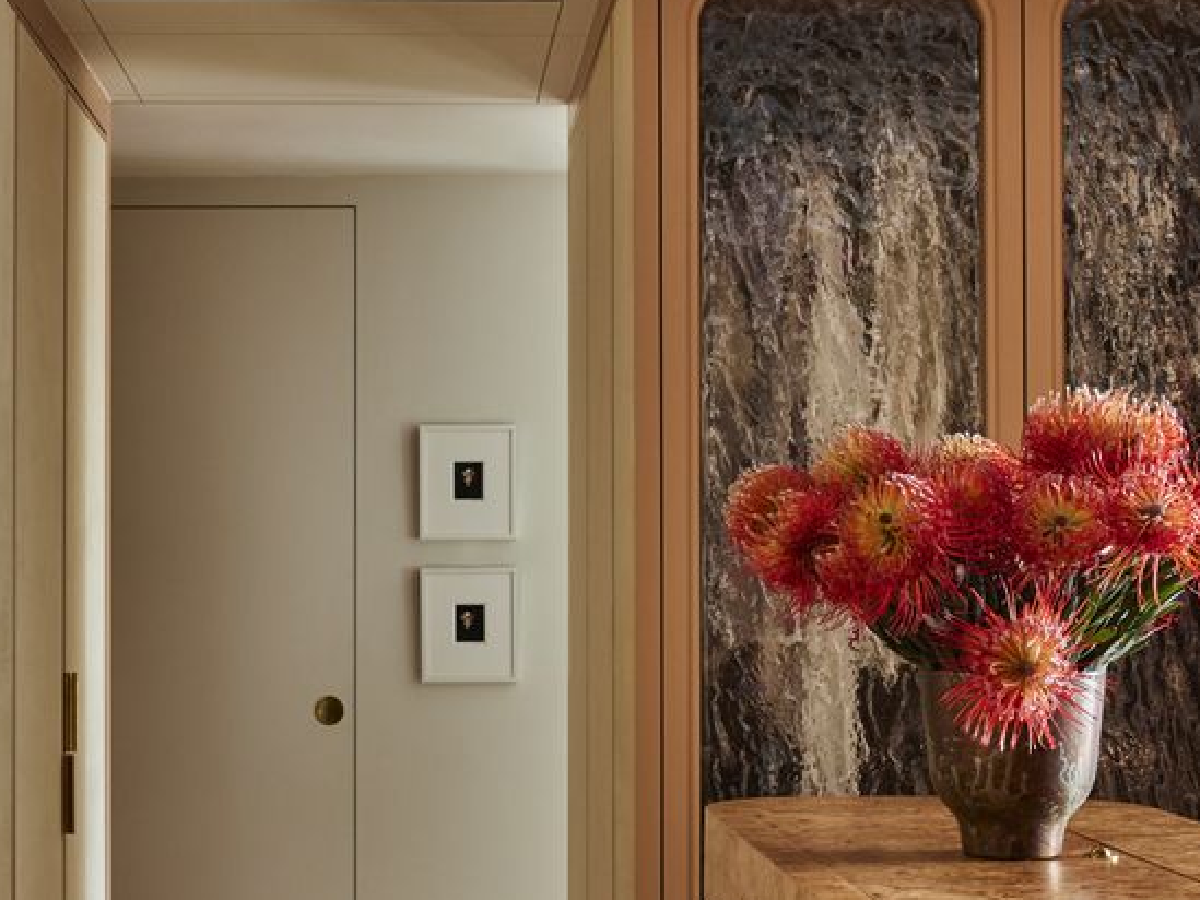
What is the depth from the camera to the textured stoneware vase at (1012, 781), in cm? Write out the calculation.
Edge pixels: (922, 672), (1059, 856)
True span across the line of sight ~ 21.0 cm
Span in pixels = sqrt((1059 - 922)**2 + (856 - 672)**2) = 229 px
Focal length ~ 1990 px
Distance from the camera = focal length * true span / span in pixels = 1990 * 21.0 / 229 = 182.5 cm
